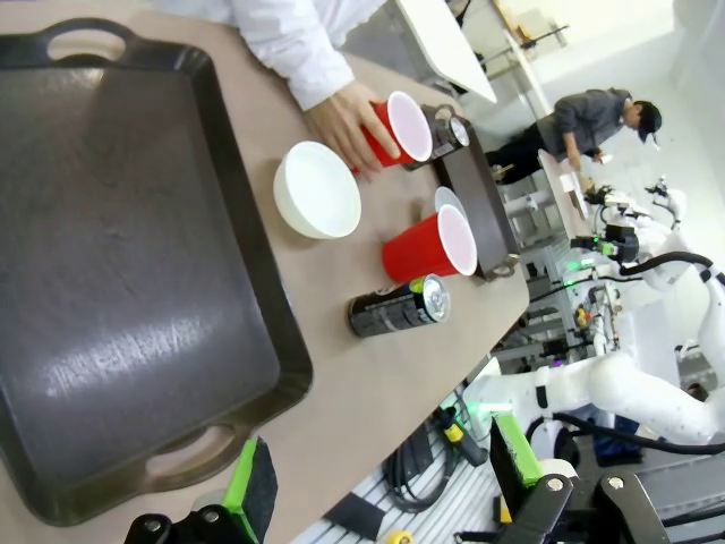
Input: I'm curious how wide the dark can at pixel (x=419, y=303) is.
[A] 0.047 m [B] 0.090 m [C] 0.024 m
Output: [A] 0.047 m
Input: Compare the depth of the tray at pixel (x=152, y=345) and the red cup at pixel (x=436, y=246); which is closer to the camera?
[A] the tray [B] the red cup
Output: [A] the tray
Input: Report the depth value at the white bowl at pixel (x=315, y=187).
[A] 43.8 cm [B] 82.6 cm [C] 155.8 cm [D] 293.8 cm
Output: [A] 43.8 cm
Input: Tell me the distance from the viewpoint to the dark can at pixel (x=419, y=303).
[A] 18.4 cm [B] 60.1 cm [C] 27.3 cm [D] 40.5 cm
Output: [D] 40.5 cm
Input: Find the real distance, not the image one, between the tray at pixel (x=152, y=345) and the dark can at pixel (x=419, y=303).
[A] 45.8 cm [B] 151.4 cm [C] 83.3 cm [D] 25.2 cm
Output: [D] 25.2 cm
